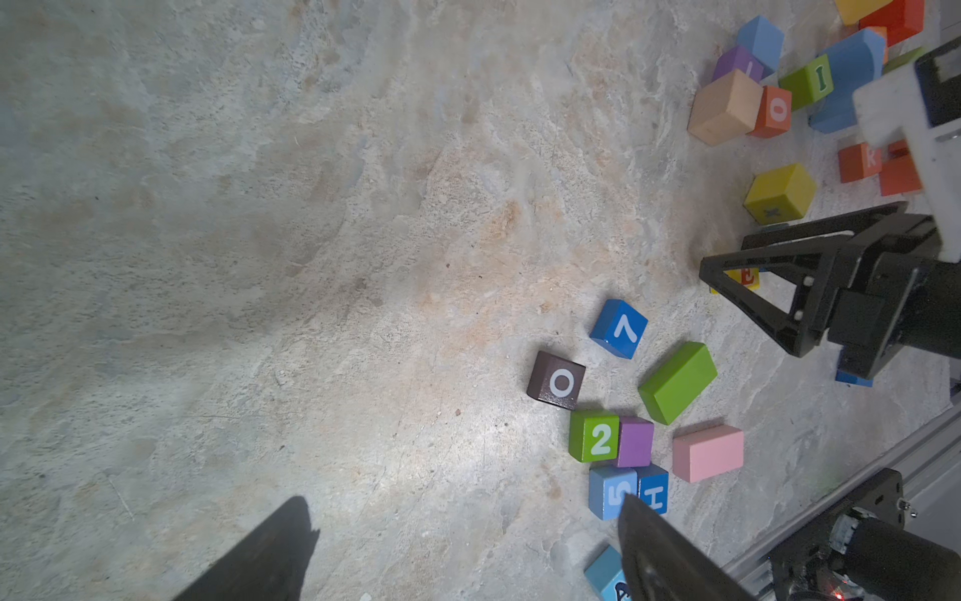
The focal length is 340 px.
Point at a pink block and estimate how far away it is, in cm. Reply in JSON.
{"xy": [708, 452], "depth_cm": 26.3}
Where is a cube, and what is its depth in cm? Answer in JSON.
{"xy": [779, 199], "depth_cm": 25.8}
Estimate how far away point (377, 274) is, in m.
0.189
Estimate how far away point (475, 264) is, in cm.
20.7
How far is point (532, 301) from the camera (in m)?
0.222
